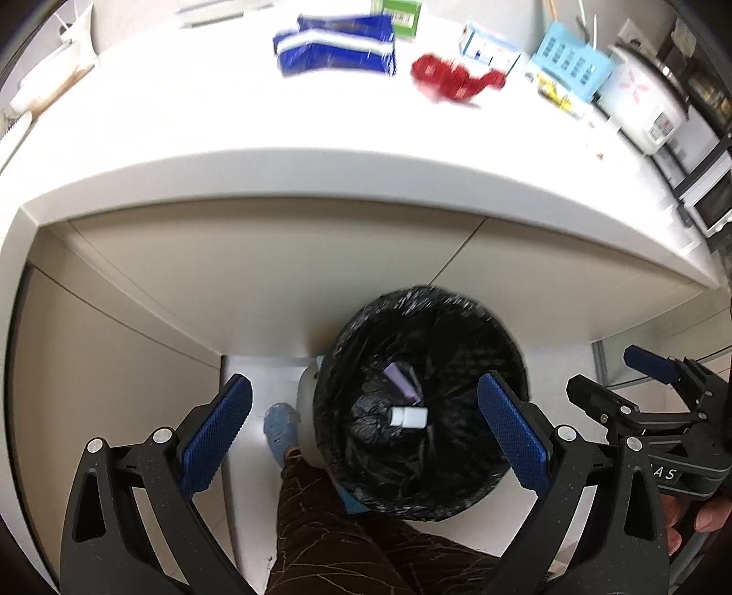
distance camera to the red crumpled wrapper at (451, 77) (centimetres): 14
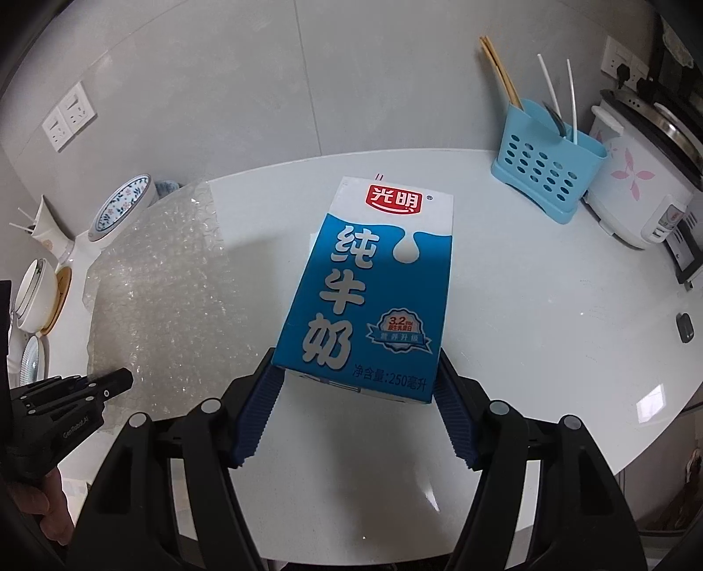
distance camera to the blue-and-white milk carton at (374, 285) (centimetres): 11
